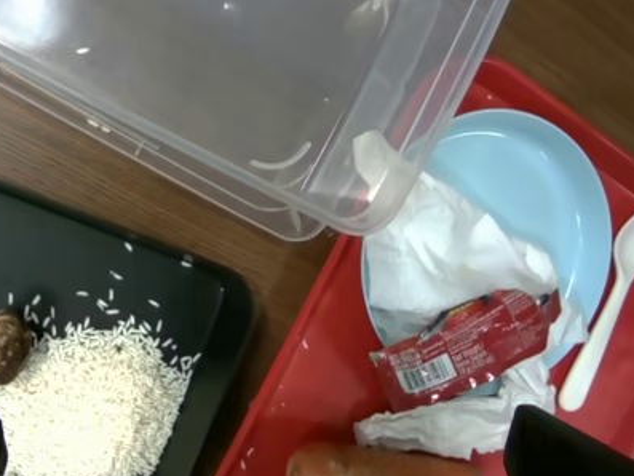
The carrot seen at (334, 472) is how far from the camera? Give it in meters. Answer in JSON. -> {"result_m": 0.307}
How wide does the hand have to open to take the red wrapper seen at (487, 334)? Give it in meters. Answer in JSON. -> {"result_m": 0.050}
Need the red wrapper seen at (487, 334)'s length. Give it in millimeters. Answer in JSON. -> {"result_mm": 122}
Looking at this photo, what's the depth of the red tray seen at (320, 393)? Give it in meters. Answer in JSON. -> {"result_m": 0.337}
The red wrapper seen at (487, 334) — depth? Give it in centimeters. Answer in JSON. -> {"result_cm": 30.7}
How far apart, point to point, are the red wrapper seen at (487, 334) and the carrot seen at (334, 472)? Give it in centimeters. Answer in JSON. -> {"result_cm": 12.2}
